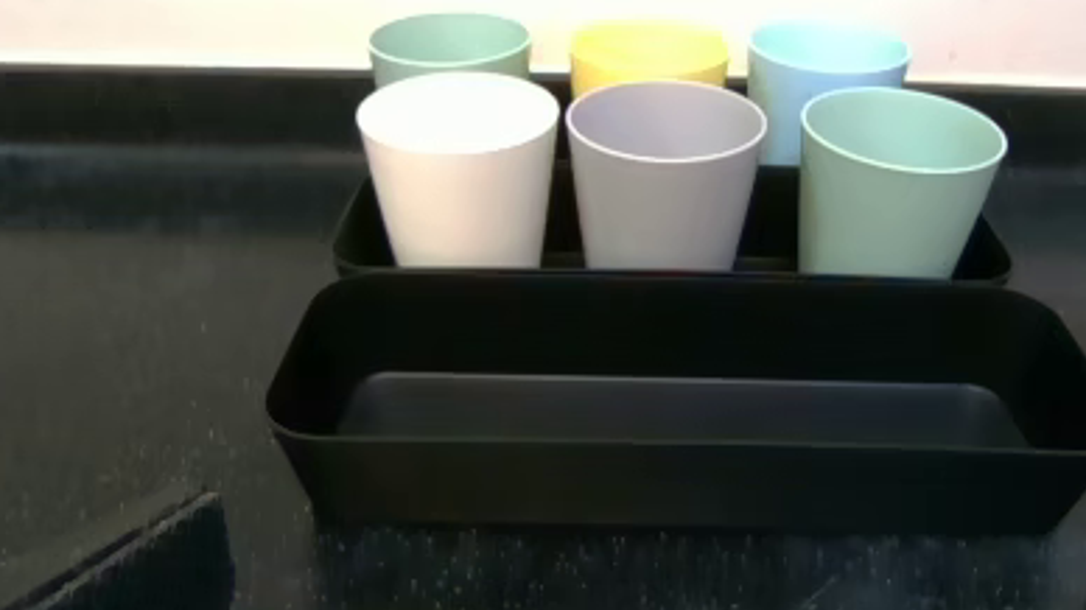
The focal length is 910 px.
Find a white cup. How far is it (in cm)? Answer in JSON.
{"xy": [454, 127], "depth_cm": 36.1}
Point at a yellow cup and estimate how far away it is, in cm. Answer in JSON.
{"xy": [605, 62], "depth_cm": 38.2}
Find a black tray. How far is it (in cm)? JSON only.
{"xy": [829, 404], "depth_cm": 33.2}
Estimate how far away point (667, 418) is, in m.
0.326
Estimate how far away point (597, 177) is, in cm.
32.1
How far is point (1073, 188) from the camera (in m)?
0.479
